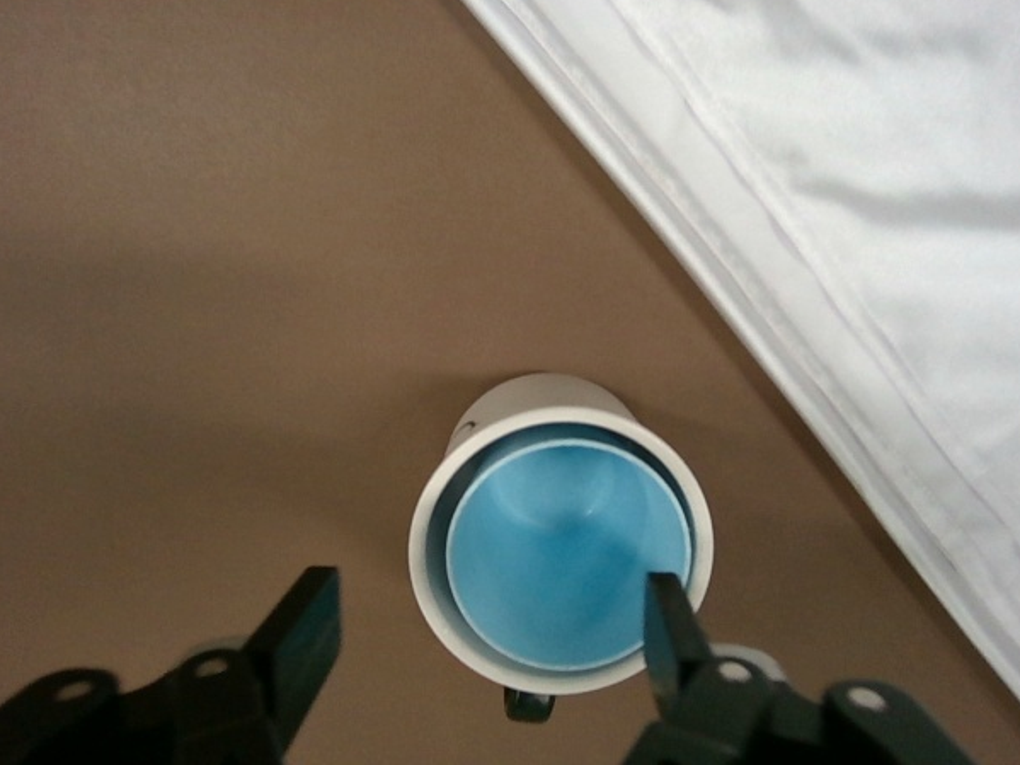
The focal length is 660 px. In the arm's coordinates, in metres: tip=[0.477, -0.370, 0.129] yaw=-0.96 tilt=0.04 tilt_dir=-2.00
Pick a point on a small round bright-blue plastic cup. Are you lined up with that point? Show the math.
Small round bright-blue plastic cup: at (562, 552)
Where the gripper would land: (502, 481)
Error right in the image: about 0.024 m
Error up in the image: about -0.027 m
Image right, in the arm's axes = (cos(yaw), sin(yaw)) = (cos(-0.96), sin(-0.96)) = (0.574, -0.819)
Image up, in the arm's axes = (-sin(yaw), cos(yaw)) = (0.819, 0.574)
Move = error right * image right + error up * image up = 0.024 * (0.574, -0.819) + (-0.027) * (0.819, 0.574) = (-0.008, -0.035) m
New position = tip + move = (0.477, -0.370) + (-0.008, -0.035) = (0.469, -0.405) m
Distance to move = sqrt((-0.008)^2 + (-0.035)^2) = 0.036 m
Lined up (within 0.02 m)? 0.036 >= 0.02, so no
